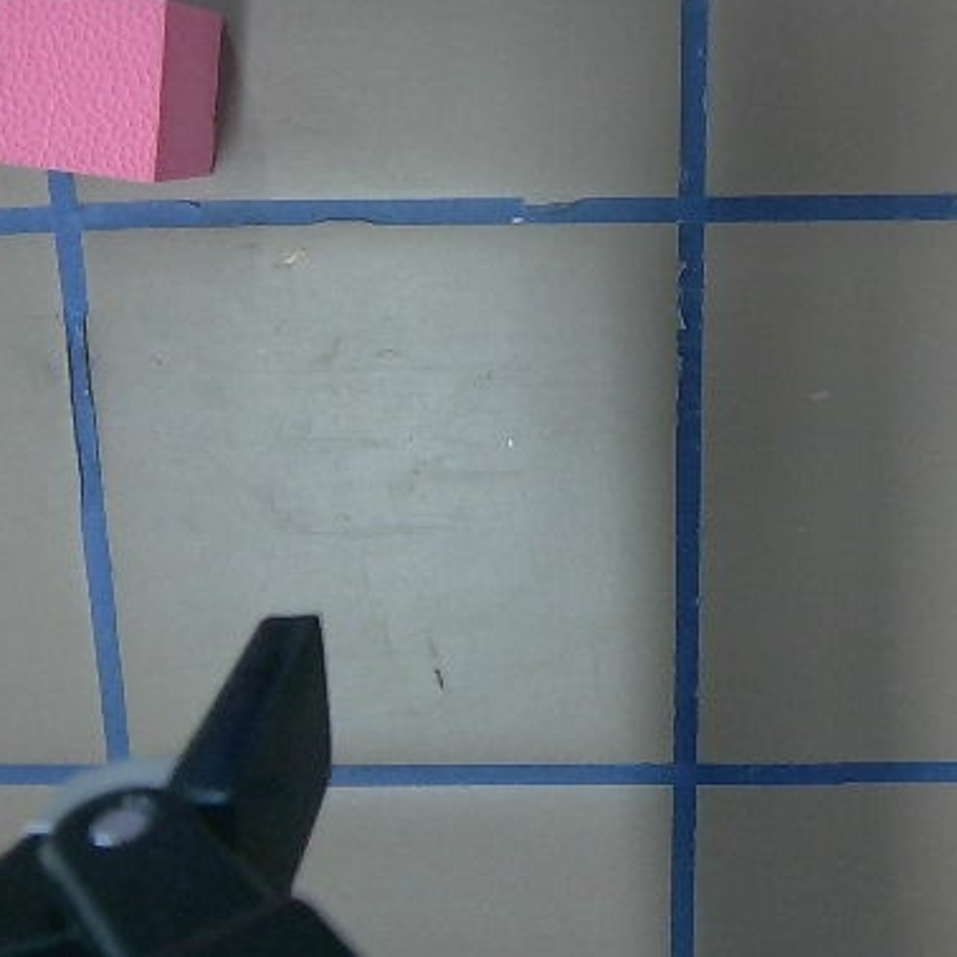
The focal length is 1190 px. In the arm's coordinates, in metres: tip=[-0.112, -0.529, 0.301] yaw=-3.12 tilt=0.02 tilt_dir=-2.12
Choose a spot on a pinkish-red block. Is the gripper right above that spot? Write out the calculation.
Pinkish-red block: at (94, 77)
Spot straight below the gripper: (637, 294)
Gap right in the image ≈ -0.175 m
Gap up in the image ≈ 0.084 m
Image right, in the arm's axes = (cos(yaw), sin(yaw)) = (cos(-3.12), sin(-3.12)) = (-1.000, -0.022)
Image up, in the arm's axes = (-sin(yaw), cos(yaw)) = (0.022, -1.000)
Move = gap right · image right + gap up · image up = -0.175 · (-1.000, -0.022) + 0.084 · (0.022, -1.000) = (0.177, -0.080) m
New position = tip + move = (-0.112, -0.529) + (0.177, -0.080) = (0.065, -0.609) m
Length of the move = √(0.177² + (-0.080)²) = 0.194 m
Lined up (within 0.02 m)? 0.194 ≥ 0.02, so no
